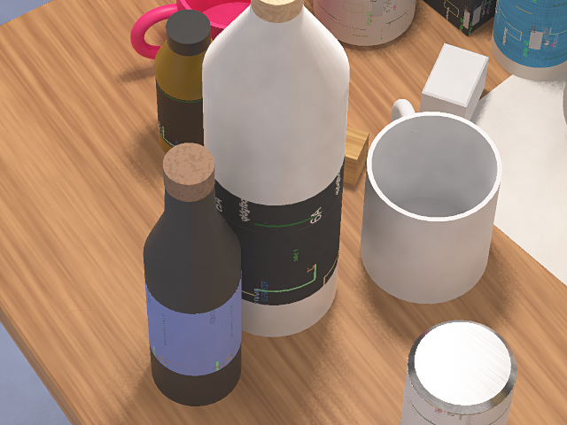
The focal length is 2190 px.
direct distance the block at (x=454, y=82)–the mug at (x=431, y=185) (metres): 0.08
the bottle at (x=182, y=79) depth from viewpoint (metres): 1.47
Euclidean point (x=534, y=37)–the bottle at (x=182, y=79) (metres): 0.26
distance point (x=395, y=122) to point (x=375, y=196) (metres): 0.06
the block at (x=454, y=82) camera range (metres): 1.54
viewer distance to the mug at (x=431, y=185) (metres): 1.52
